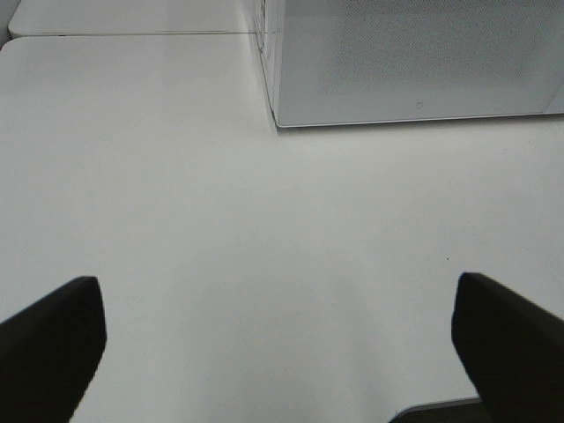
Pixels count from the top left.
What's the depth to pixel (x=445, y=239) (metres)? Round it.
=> Depth: 0.43 m.
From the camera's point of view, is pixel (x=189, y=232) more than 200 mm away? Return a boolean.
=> True
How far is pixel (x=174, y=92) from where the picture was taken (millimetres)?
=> Around 564 mm.
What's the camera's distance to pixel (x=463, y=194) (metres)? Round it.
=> About 0.47 m.
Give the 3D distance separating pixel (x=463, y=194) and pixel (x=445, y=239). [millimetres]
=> About 70 mm apart.
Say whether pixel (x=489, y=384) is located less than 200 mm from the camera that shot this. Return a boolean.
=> True
